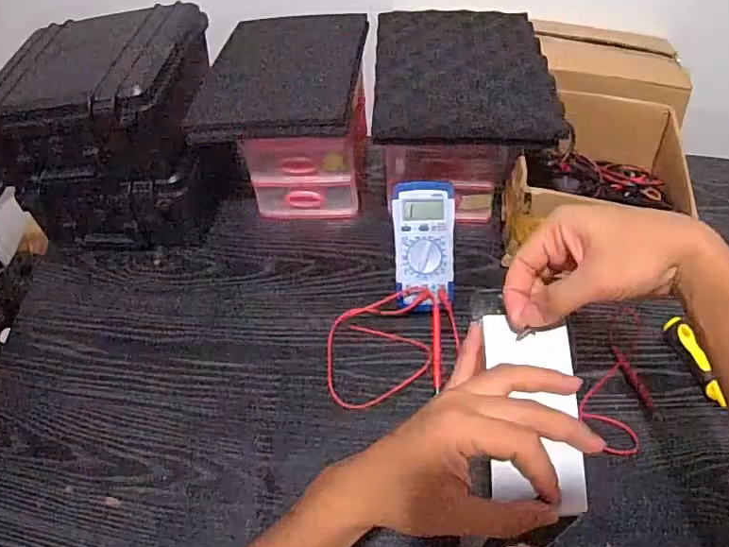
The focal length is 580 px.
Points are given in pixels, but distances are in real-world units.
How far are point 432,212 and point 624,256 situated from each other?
0.997ft

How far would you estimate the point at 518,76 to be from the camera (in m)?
0.60

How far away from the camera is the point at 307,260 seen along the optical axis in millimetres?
707

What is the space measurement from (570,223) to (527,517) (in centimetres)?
18.9

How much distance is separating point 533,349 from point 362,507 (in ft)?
0.51

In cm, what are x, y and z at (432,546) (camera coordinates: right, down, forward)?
(5.6, 24.3, 47.2)

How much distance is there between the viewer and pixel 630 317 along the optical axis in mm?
607

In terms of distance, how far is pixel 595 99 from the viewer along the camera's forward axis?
2.258 ft

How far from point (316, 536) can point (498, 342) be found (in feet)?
0.58

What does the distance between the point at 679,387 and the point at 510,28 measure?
481 millimetres

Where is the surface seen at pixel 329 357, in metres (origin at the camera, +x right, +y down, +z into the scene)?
(-0.038, 0.090, 0.615)

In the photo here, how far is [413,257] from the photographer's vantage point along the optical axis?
2.036ft

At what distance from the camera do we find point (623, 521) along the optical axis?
18.88 inches

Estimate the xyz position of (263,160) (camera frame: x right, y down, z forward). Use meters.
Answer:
(-0.125, -0.136, 0.690)

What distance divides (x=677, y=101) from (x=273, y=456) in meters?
0.87

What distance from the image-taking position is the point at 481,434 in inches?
12.17

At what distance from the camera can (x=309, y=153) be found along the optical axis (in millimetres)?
676

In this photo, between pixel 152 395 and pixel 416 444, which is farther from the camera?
pixel 152 395

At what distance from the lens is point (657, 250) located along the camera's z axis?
328 mm
